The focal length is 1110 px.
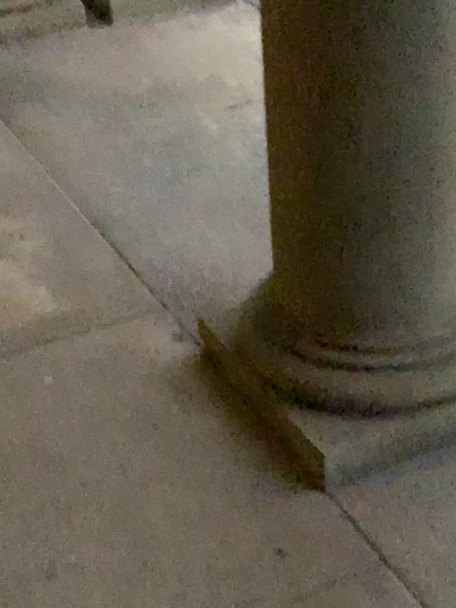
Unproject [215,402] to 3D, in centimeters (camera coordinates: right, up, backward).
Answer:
(-3, -21, -234)

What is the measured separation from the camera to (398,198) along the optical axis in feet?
6.50

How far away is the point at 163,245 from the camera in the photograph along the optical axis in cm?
295

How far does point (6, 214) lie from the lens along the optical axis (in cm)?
318

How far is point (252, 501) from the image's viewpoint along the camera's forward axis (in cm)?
207

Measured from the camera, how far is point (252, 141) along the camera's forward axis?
11.4ft

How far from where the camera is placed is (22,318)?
8.79ft

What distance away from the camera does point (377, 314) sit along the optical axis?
2.09 metres

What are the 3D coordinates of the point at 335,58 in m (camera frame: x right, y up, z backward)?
(0.18, 0.41, -1.86)

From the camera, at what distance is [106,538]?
2007 mm

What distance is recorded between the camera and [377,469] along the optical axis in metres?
2.11
